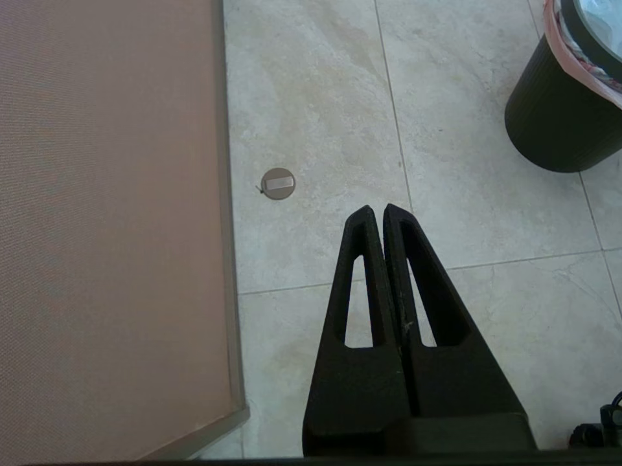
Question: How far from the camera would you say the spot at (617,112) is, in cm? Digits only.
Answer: 50.3

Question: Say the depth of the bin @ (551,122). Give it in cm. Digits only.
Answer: 60.1

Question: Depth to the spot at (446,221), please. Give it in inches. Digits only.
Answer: 27.3

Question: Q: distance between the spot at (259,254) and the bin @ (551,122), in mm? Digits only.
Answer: 501

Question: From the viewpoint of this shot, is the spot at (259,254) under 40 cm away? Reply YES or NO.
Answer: NO.

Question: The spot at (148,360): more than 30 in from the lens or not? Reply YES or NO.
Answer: NO.

